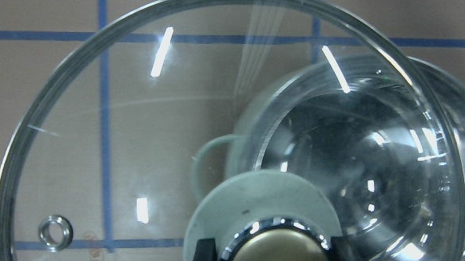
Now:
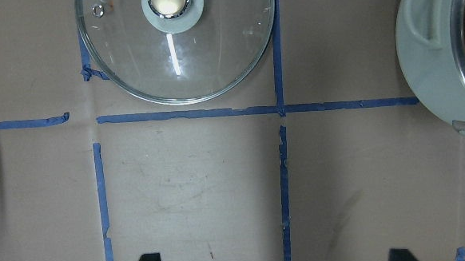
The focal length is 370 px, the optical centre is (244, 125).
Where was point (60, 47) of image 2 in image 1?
out of view
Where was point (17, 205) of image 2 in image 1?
out of view
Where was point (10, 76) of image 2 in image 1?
out of view
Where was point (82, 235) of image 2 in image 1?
out of view
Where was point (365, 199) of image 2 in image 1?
out of view
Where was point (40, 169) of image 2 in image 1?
out of view
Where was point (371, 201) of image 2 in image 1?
out of view
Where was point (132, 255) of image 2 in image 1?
out of view
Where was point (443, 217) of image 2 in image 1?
out of view
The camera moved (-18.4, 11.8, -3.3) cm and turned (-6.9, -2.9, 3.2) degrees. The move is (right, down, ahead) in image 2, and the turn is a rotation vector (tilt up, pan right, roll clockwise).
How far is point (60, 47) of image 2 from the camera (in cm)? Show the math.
In image 1: out of view, so can't triangulate
Depth ≈ 45.3 cm
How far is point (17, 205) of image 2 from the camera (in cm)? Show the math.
In image 1: out of view, so can't triangulate
Depth ≈ 48.1 cm
